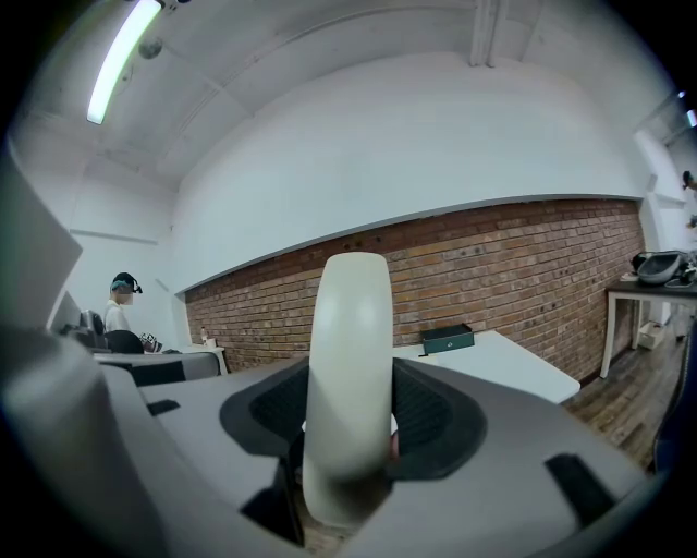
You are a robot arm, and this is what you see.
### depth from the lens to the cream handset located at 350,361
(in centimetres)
approximately 8.2 centimetres

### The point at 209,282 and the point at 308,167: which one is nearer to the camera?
the point at 308,167

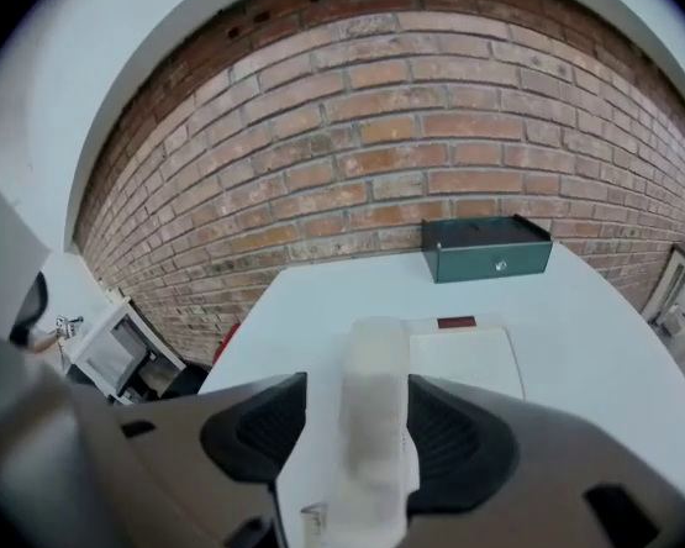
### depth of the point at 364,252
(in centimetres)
approximately 47.5 centimetres

